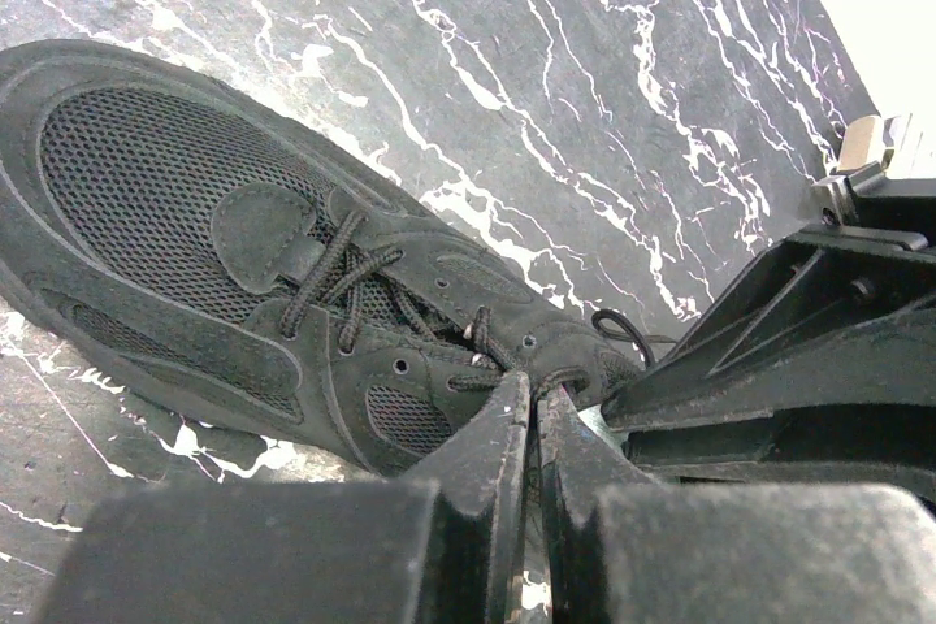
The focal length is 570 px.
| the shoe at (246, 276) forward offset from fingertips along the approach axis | 0.6 inches |
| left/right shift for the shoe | left 2.8 inches |
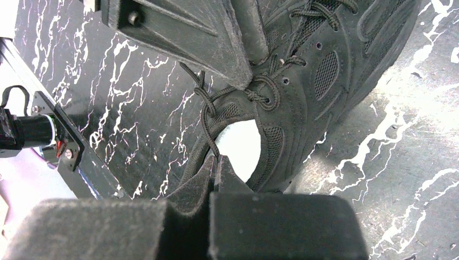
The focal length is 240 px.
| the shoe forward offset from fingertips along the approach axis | 2.1 inches |
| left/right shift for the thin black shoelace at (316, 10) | right 2.5 inches |
